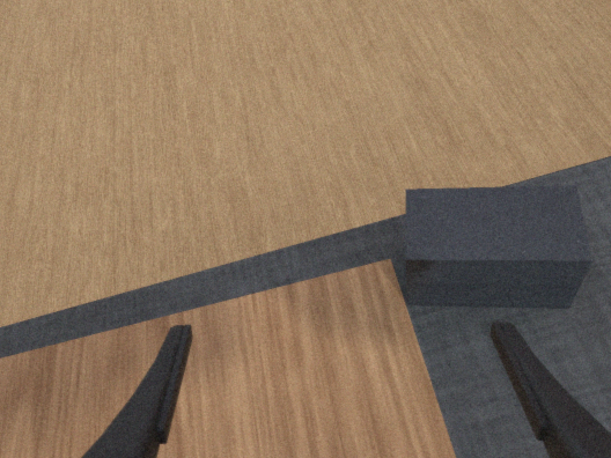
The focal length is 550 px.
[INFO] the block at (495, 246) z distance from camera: 17.3 centimetres
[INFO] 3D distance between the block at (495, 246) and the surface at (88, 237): 110.5 centimetres
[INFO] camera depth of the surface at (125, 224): 115.1 centimetres
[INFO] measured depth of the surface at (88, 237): 115.0 centimetres
